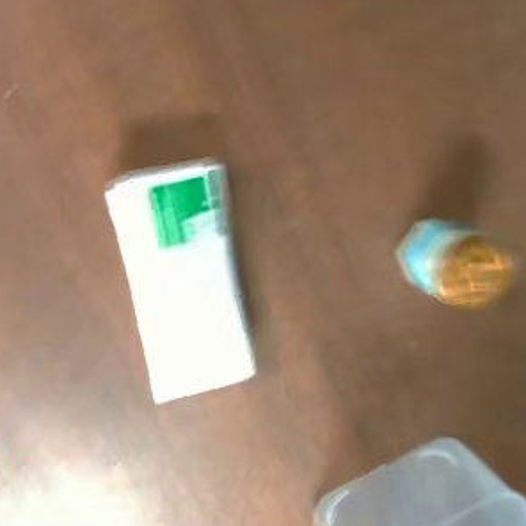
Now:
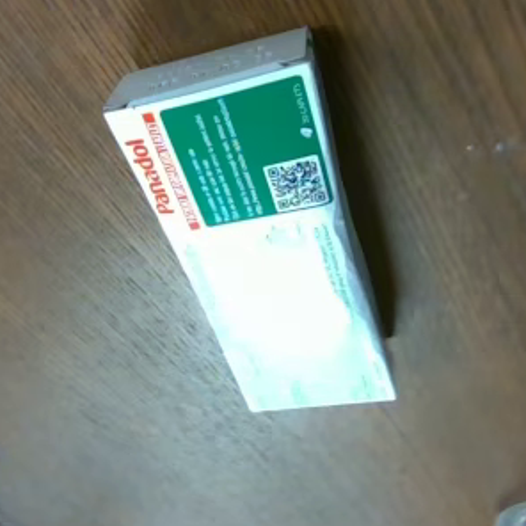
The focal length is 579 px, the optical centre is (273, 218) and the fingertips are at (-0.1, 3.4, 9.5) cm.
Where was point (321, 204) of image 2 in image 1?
[219, 236]
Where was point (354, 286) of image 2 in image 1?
[234, 296]
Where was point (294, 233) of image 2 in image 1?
[203, 255]
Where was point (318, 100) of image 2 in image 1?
[224, 184]
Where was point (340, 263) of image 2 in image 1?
[226, 279]
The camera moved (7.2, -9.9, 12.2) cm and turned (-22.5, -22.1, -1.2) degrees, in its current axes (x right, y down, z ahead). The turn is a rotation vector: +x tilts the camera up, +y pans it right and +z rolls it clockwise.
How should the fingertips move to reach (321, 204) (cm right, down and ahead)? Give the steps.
In image 1: (219, 236)
Lens distortion: small
With the camera's turn undone = (219, 236) rotated by (22.5, 22.1, 1.2) degrees = (457, -7)
Disparity in y = -7 - 204 = -211 px
Pixels from centre = -7 - 218 = -225 px
Depth = (focal length × move down - pixels from centre × move ahead) / disparity = (579 × (-9.9) - (-225) × 12.2) / (-211) = (-5732.1 - (-2745)) / (-211) = -2987.1 / (-211) = 14.2 cm
Right of the camera = (x - centre x) × depth / focal length = (321 - 273) × 14.2 / 579 = 1.2 cm
Down from the camera = (y - centre y) × depth / focal length = (204 - 218) × 14.2 / 579 = -0.3 cm
Offset = (right, down, depth) - fingertips = (1.2, -0.3, 14.2) - (-0.1, 3.4, 9.5) = (1.3, -3.7, 4.7) cm
If I closed now, would that point be between the fingertips? no
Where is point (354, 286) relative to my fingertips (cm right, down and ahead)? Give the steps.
In image 1: (234, 296)
Lens distortion: small
With the camera's turn undone = (234, 296) rotated by (22.5, 22.1, 1.2) degrees = (470, 61)
Disparity in y = 61 - 286 = -225 px
Pixels from centre = 61 - 218 = -157 px
Depth = (focal length × move down - pixels from centre × move ahead) / disparity = (579 × (-9.9) - (-157) × 12.2) / (-225) = (-5732.1 - (-1915.4)) / (-225) = -3816.7 / (-225) = 17.0 cm
Right of the camera = (x - centre x) × depth / focal length = (354 - 273) × 17.0 / 579 = 2.4 cm
Down from the camera = (y - centre y) × depth / focal length = (286 - 218) × 17.0 / 579 = 2.0 cm
Offset = (right, down, depth) - fingertips = (2.4, 2.0, 17.0) - (-0.1, 3.4, 9.5) = (2.5, -1.4, 7.5) cm
If I closed now, would that point be between the fingertips? no
